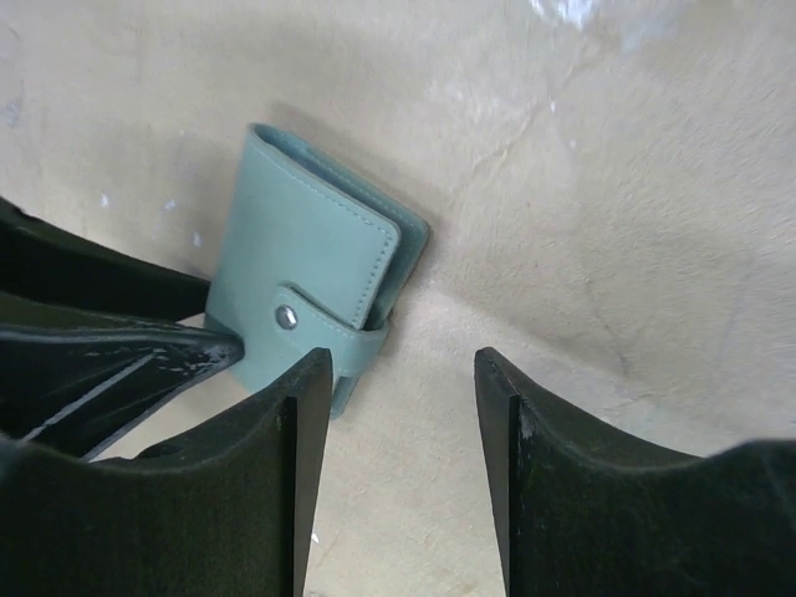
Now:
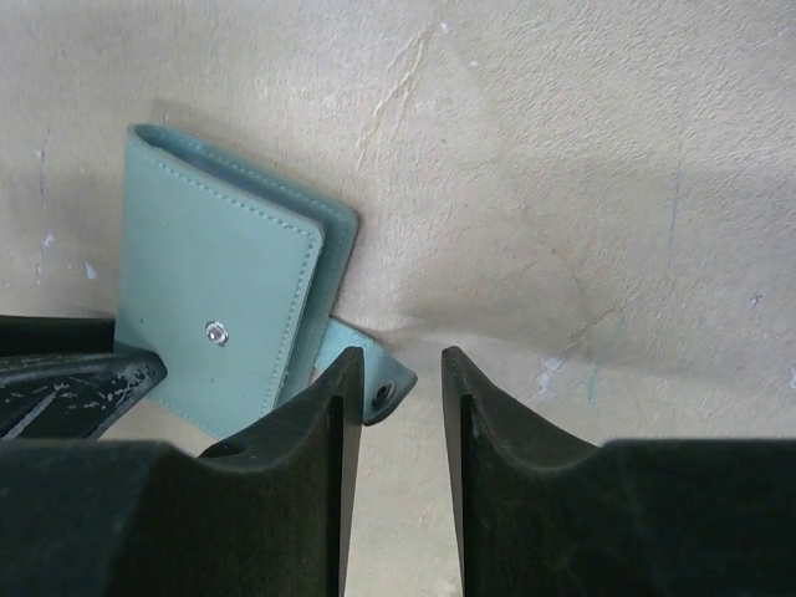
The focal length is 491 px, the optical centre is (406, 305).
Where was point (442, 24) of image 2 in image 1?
[551, 104]
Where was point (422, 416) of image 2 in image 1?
[449, 442]
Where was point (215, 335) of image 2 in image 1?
[287, 319]
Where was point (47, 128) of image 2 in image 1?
[194, 114]
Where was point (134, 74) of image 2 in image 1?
[276, 86]
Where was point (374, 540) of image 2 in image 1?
[378, 543]
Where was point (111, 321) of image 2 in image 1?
[206, 284]
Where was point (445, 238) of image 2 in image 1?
[510, 290]
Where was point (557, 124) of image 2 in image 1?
[637, 215]
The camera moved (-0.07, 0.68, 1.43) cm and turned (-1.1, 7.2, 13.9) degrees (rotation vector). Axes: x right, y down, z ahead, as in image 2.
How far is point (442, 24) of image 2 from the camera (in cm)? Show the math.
Match in image 1: (551, 104)
Lens distortion: small
Without the rotation = (551, 104) rotated by (1.1, -7.2, -13.9) degrees = (435, 76)
Parallax in y = 76 - 24 = 52 px
Pixels from centre = 76 - 305 = -229 px
Depth = (focal length * move down - pixels from centre * move ahead) / parallax = (491 * 0.68 - (-229) * 1.43) / 52 = (333.88 - (-327.47)) / 52 = 661.35 / 52 = 12.7 cm
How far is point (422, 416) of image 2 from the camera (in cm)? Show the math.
Match in image 1: (449, 442)
Lens distortion: small
Without the rotation = (449, 442) rotated by (1.1, -7.2, -13.9) degrees = (418, 424)
Parallax in y = 424 - 416 = 8 px, too small to triangulate
Depth by eye ≈ 18.3 cm
